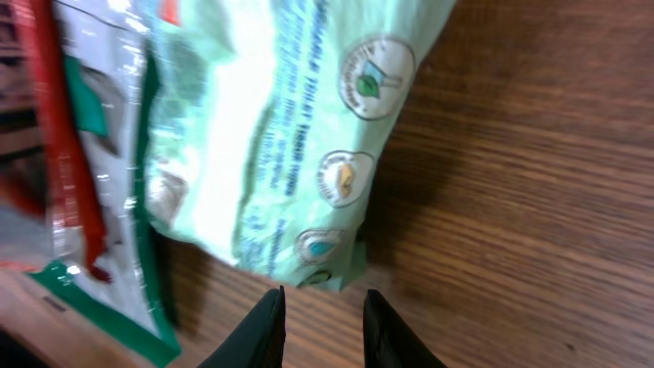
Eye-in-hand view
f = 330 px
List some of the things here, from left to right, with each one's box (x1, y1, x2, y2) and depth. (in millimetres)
1. red plastic object: [12, 0, 110, 282], 118 mm
2. green and white package: [34, 0, 180, 366], 94 mm
3. green and white package: [146, 0, 455, 289], 64 mm

